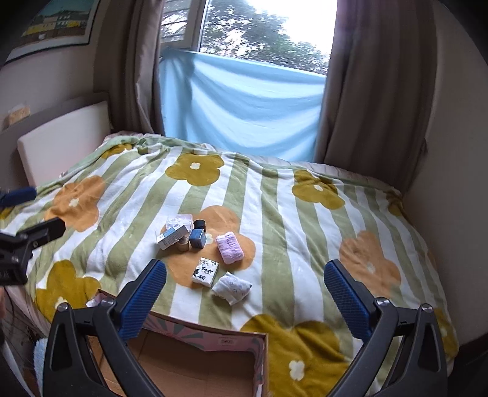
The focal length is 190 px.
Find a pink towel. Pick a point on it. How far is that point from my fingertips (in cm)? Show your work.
Where the fingertips would meet: at (245, 260), depth ~ 12.9 cm
Pink towel: at (231, 251), depth ~ 44.9 cm
Ahead = object depth - fingertip depth = 44.9 - 12.9 = 32.0 cm
Right of the fingertips ~ -3.3 cm
Down from the fingertips ~ 6.7 cm
Total distance = sqrt(ahead**2 + right**2 + down**2) = sqrt(32.0**2 + (-3.3)**2 + 6.7**2) = 32.9 cm
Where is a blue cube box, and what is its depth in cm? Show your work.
Location: (197, 237)
Edges: (197, 228), (197, 248)
Size in pixels = 248 - 228 = 20 px
Actual size ~ 5.2 cm
Depth = focal length * actual size / size in pixels = 190 * 5.2 / 20 = 49.4 cm
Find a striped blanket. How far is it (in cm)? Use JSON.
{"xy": [293, 218], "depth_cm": 61.7}
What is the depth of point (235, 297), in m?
0.364
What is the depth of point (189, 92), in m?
1.025
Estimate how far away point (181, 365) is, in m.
0.240
